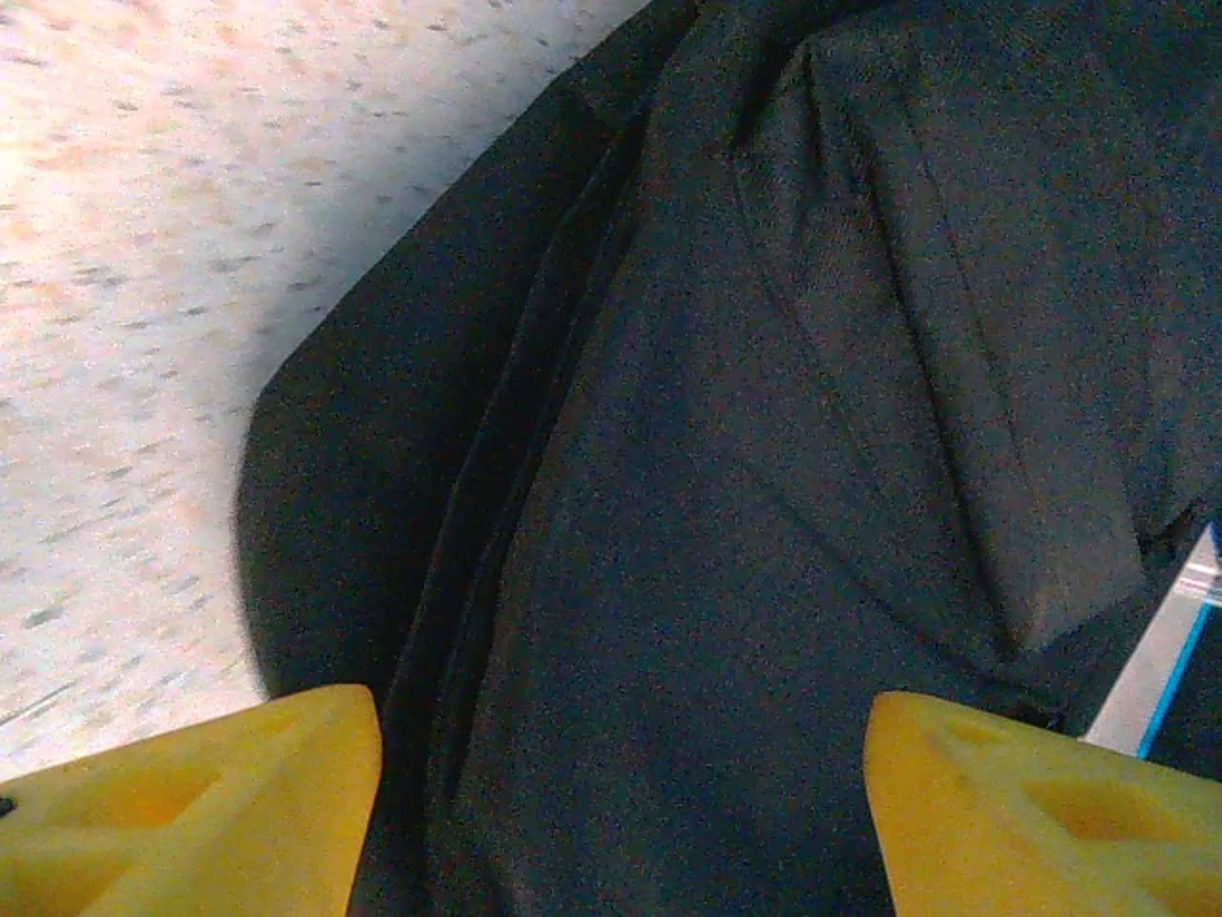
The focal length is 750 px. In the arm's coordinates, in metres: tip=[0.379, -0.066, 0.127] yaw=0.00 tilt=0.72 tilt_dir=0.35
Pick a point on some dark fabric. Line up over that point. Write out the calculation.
Dark fabric: at (764, 478)
Spot straight below the gripper: (349, 528)
Gap right in the image ≈ 0.103 m
Gap up in the image ≈ 0.001 m
Image right, in the arm's axes = (cos(yaw), sin(yaw)) = (cos(0.00), sin(0.00)) = (1.000, 0.000)
Image up, in the arm's axes = (-sin(yaw), cos(yaw)) = (0.000, 1.000)
Move = gap right * image right + gap up * image up = 0.103 * (1.000, 0.000) + 0.001 * (0.000, 1.000) = (0.103, 0.001) m
New position = tip + move = (0.379, -0.066) + (0.103, 0.001) = (0.482, -0.065) m
Distance to move = sqrt(0.103^2 + 0.001^2) = 0.103 m
Already lined up (within 0.02 m)? 0.103 >= 0.02, so no
